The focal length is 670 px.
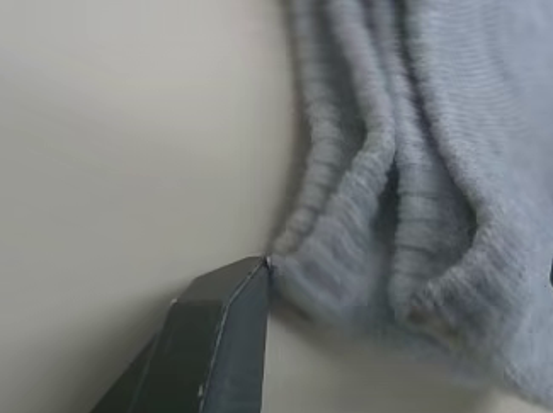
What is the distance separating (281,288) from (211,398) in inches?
1.40

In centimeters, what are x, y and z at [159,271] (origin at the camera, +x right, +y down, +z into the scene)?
(-1.6, 0.9, 9.4)

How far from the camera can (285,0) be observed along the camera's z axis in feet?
0.37

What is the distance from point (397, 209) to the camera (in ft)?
0.35

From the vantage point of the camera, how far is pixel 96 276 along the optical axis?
0.09 metres

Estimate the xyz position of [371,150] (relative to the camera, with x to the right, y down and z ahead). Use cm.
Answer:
(1.5, -0.9, 10.4)

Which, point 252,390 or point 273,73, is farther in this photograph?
point 273,73

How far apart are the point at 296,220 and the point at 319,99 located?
0.02m

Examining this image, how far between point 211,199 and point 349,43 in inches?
1.36

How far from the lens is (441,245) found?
105 mm

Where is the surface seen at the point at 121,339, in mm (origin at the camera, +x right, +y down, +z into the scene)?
(-20, 17, 89)

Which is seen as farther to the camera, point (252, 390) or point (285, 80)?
point (285, 80)

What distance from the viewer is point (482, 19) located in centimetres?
12.7

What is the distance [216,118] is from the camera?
102 millimetres

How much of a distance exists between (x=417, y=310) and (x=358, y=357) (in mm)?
15

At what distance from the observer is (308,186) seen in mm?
106

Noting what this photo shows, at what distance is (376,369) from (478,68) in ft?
0.19

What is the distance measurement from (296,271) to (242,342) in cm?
2.4

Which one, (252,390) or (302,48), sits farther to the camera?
(302,48)

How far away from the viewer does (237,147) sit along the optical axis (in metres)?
0.10

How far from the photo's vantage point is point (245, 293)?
0.261ft
